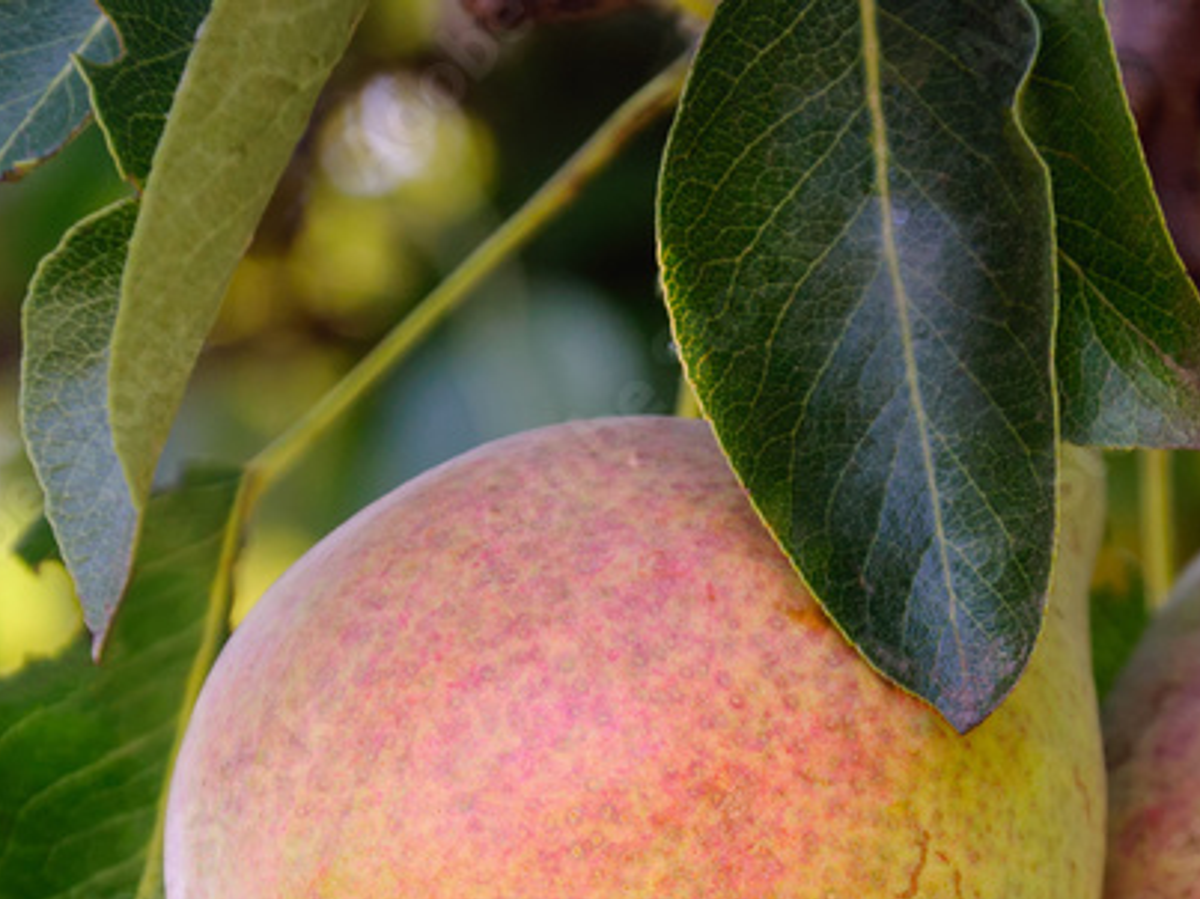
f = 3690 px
How far into the scene is the leaf stem located at <466, 278>, counting from the camera? Round it. Don't use digits.
thirty-one centimetres
How far into the scene is the spot at <49, 787>, counting from the camera? Round it. Don't use digits.
thirty-two centimetres
How far into the scene is the spot at <838, 834>, counting from the camera? Round it. Don't use digits.
twenty-six centimetres
How far into the scene is the spot at <870, 864>, counting from the camera? Round it. Don't use digits.
twenty-six centimetres
